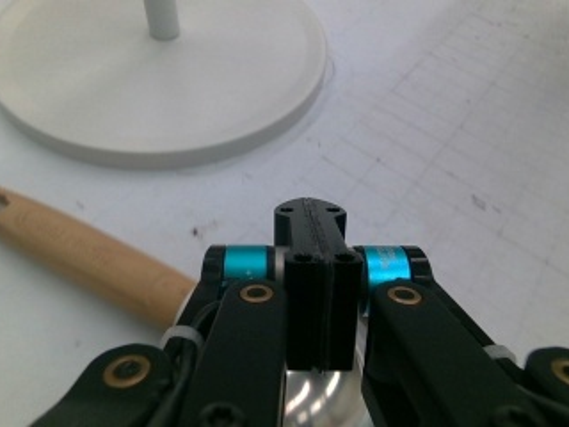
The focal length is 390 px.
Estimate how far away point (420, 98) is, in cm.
24.5
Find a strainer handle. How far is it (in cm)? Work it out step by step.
Location: (72, 249)
Endpoints: (57, 271), (82, 223)
Apparent size = √((82 − 57)² + (271 − 223)²) = 54 px
Actual size ≈ 2.1 cm
Distance = focal length × actual size / apparent size = 390 × 2.1 / 54 = 15.2 cm
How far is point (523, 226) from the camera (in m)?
0.195
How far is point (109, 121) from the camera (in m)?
0.199
